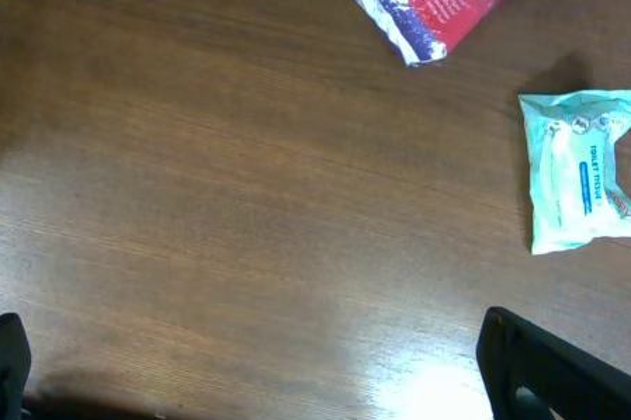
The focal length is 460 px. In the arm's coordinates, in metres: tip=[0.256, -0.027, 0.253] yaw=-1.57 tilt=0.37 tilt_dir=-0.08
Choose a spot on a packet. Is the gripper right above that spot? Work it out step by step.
Packet: pixel (579, 122)
Where the gripper would land: (246, 190)
Gap right in the image ≈ 0.243 m
Gap up in the image ≈ 0.055 m
Image right, in the arm's axes = (cos(yaw), sin(yaw)) = (cos(-1.57), sin(-1.57)) = (0.001, -1.000)
Image up, in the arm's axes = (-sin(yaw), cos(yaw)) = (1.000, 0.001)
Move = gap right × image right + gap up × image up = 0.243 × (0.001, -1.000) + 0.055 × (1.000, 0.001) = (0.055, -0.243) m
Target = tip + move = (0.256, -0.027) + (0.055, -0.243) = (0.311, -0.270) m
Length of the move = √(0.055² + (-0.243)²) = 0.249 m
Lined up (within 0.02 m)? 0.249 ≥ 0.02, so no
